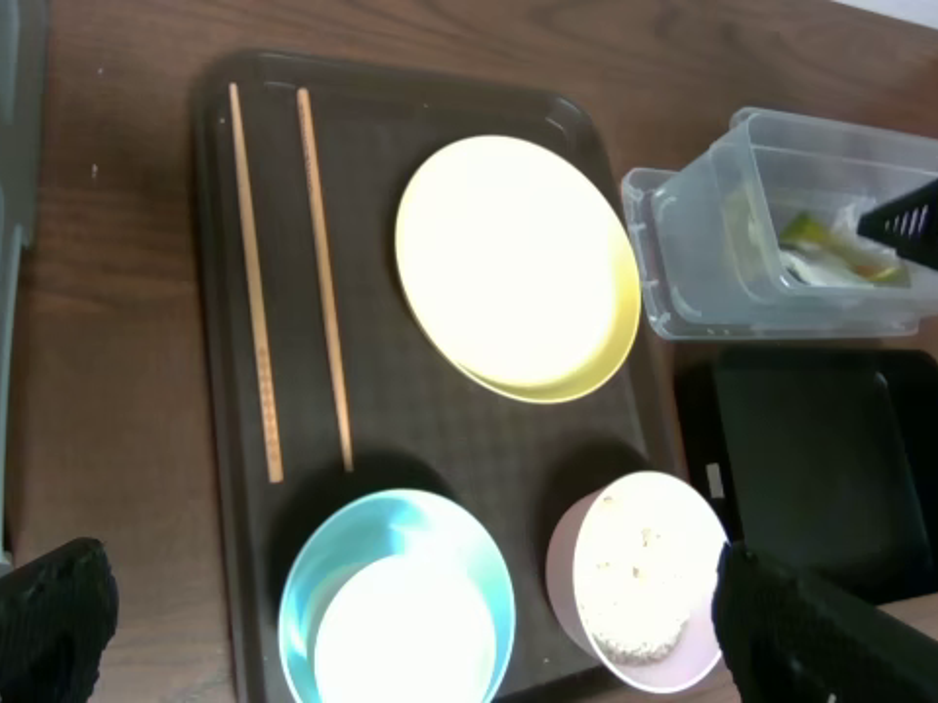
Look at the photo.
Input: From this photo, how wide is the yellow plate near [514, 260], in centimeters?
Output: about 18.5 centimeters
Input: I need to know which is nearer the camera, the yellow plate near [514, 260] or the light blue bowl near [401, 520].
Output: the light blue bowl
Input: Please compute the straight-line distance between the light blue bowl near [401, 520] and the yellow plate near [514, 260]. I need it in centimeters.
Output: about 20.4 centimeters
